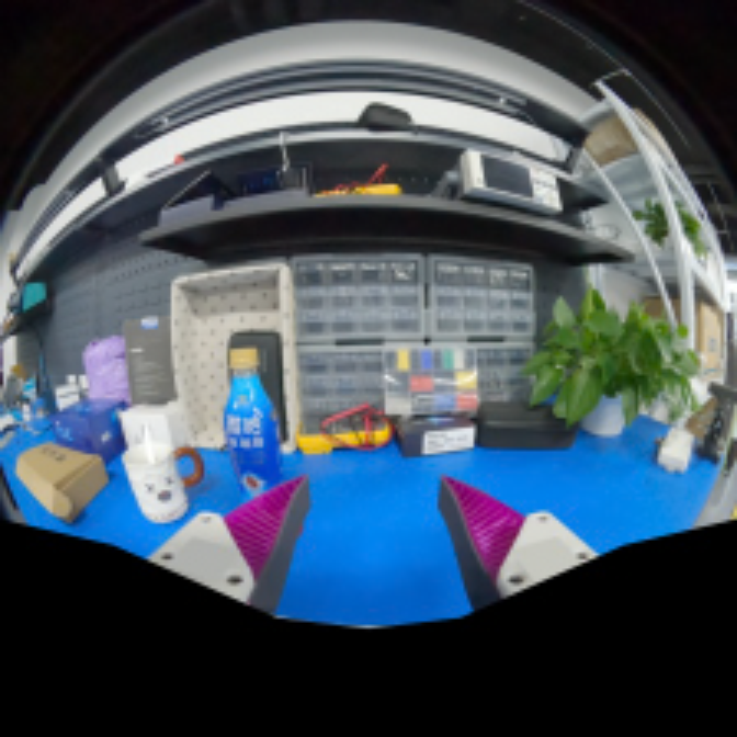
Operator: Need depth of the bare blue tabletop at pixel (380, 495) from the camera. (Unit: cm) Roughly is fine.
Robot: 39 cm.
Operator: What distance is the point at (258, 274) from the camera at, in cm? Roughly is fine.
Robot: 49 cm.
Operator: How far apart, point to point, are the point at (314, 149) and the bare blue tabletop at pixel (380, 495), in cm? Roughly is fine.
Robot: 71 cm.
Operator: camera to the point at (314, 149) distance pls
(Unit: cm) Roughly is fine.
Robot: 51 cm.
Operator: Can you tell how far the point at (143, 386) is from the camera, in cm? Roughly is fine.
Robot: 50 cm.
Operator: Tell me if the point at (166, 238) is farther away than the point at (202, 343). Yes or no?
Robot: No.
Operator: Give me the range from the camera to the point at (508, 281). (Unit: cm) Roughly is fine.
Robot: 59 cm.
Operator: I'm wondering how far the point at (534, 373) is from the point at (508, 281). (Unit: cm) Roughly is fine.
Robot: 22 cm.
